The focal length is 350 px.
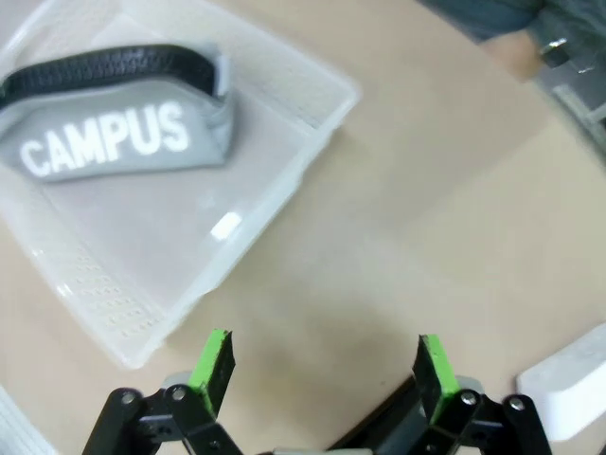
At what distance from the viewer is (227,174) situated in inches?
9.59

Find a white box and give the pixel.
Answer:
[567, 379]

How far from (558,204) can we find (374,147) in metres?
0.159

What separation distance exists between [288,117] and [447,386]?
20.9 centimetres

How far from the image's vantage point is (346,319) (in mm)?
231

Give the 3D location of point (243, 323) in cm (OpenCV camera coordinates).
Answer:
(-3.8, 6.1, 24.0)

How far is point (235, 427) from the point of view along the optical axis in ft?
0.760

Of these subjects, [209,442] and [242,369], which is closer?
[209,442]

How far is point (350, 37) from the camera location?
0.862 feet

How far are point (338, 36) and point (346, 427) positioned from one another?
0.312 meters

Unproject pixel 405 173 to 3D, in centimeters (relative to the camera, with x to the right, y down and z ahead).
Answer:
(7.9, -4.7, 24.0)

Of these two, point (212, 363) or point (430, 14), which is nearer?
point (212, 363)

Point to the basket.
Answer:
(312, 85)

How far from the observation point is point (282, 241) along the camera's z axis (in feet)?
0.801

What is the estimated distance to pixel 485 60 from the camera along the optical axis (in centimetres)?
24.6

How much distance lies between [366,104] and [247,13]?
0.494ft

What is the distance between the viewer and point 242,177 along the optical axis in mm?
242

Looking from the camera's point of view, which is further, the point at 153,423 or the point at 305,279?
the point at 305,279

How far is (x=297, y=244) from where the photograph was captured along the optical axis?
0.242m
